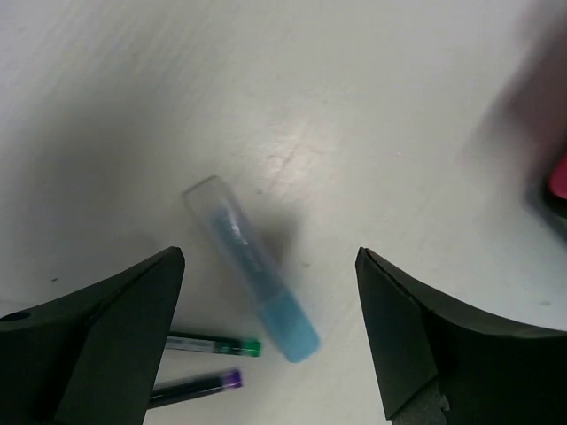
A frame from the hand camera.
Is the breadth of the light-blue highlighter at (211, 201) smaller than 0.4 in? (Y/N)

N

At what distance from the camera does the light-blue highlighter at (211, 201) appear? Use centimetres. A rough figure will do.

about 19 cm

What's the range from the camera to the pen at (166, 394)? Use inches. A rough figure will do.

about 8 in

